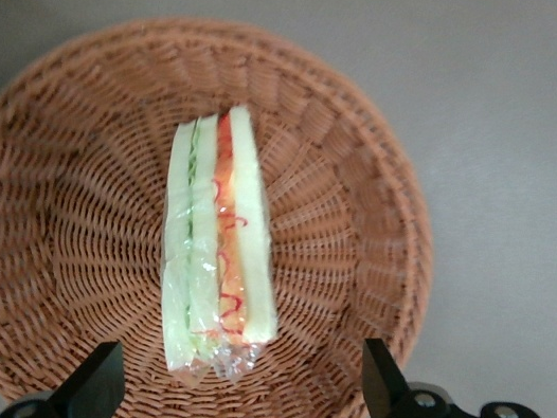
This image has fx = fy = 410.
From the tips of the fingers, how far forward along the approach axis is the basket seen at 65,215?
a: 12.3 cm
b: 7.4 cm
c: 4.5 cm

a

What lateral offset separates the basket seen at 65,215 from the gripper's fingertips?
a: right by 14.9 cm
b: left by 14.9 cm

b

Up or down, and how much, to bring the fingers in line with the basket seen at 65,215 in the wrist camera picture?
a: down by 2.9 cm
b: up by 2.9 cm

b

